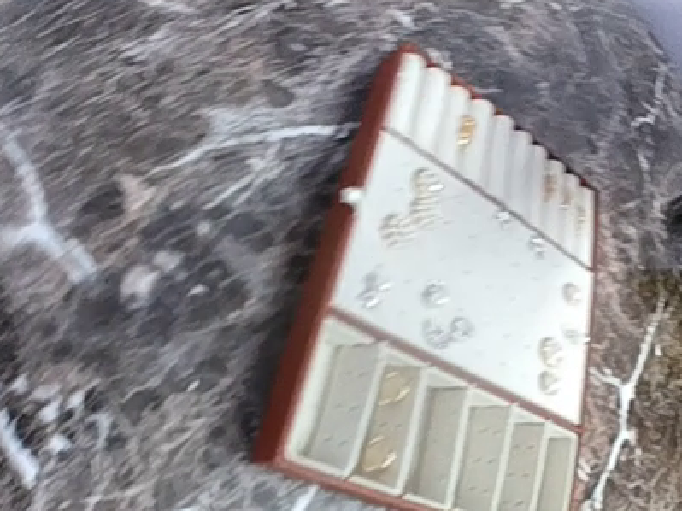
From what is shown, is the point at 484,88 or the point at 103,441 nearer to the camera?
the point at 103,441

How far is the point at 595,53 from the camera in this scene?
0.453 meters

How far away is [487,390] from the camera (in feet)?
0.791

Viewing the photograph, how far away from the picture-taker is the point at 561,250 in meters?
0.298

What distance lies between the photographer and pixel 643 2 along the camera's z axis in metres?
0.605

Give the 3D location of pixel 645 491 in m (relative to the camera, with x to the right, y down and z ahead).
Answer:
(0.191, 0.147, 0.314)

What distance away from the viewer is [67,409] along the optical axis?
0.579 feet

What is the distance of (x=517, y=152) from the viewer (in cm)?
30.4

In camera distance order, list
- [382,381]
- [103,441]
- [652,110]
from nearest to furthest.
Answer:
[103,441] < [382,381] < [652,110]

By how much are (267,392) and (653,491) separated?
10.62 inches

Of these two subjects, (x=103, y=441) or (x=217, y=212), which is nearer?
(x=103, y=441)

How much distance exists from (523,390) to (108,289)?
0.180m

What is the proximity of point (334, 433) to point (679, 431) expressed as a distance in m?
0.290

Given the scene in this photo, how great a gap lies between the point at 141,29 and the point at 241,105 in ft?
0.188

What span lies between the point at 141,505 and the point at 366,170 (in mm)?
157

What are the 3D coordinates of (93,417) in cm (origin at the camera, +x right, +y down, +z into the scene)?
(-8.3, 5.3, 18.0)

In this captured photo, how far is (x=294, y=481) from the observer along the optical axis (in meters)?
0.209

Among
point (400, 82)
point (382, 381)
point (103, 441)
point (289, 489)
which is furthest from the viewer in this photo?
point (400, 82)

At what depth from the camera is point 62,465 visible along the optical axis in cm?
16.9

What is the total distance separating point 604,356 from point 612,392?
0.074 feet

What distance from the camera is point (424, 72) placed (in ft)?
0.948

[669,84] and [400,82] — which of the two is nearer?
[400,82]

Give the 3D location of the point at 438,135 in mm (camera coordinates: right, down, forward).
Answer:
(47, -58, 276)
